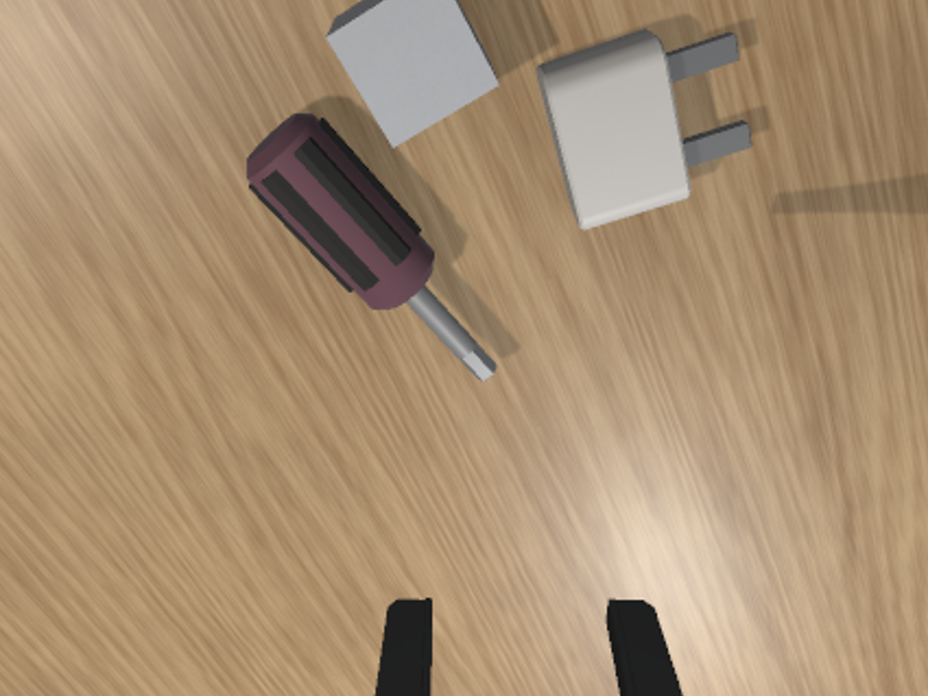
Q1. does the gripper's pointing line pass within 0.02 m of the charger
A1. nope

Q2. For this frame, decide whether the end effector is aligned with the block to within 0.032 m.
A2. nope

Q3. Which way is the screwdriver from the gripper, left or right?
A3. left

